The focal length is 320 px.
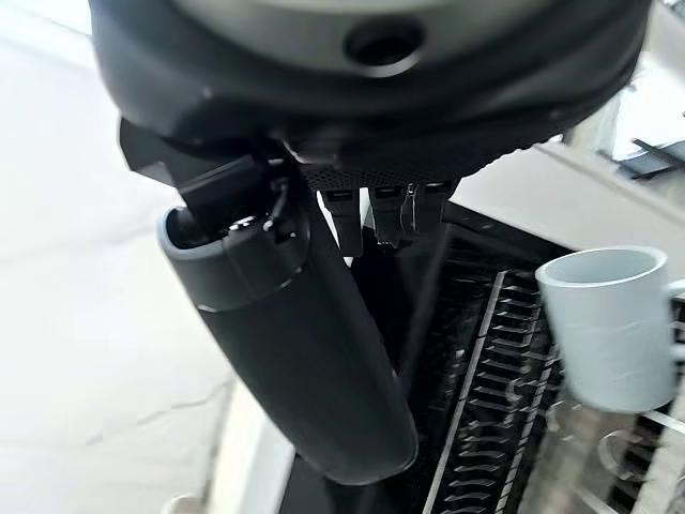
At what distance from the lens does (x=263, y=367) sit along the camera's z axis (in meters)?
0.07

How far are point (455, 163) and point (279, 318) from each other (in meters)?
0.05

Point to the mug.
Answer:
(612, 327)

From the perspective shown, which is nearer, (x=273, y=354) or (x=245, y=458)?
(x=273, y=354)

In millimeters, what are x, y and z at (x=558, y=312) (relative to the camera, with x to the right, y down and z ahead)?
(160, 31, 240)

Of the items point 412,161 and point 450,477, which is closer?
point 412,161

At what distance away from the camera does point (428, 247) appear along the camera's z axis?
1.150 ft

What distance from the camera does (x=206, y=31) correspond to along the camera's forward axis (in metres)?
0.04

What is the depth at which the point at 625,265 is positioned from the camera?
9.33 inches

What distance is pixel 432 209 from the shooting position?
13.2 cm

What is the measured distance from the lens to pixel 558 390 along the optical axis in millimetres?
413

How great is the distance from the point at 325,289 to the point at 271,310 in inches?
0.43

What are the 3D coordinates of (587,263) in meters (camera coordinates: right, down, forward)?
(0.194, -0.005, 0.255)

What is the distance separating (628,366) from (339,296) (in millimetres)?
254

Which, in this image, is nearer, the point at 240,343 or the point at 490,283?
the point at 240,343

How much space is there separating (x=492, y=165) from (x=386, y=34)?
1.169 feet

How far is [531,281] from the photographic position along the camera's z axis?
384 millimetres

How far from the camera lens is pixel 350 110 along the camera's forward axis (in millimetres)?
48
